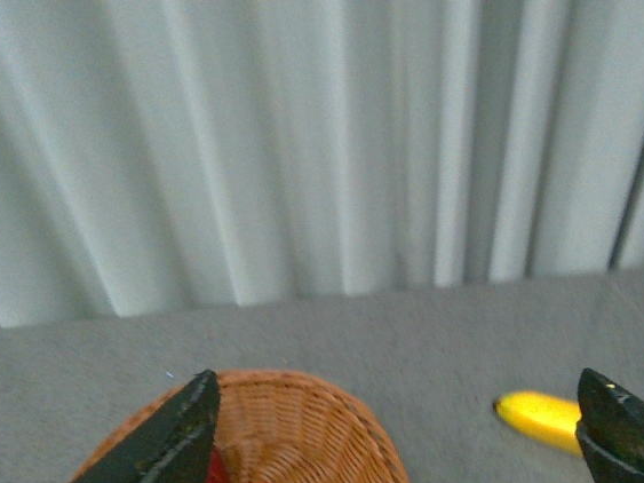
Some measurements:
Query: If the robot shifts sideways to the camera's right, does it go away from or toward the banana?
a. toward b. away from
Result: a. toward
Query: Quick one, camera's view: which side of the banana is closer to the gripper, left or right?
a. left b. right
Result: a. left
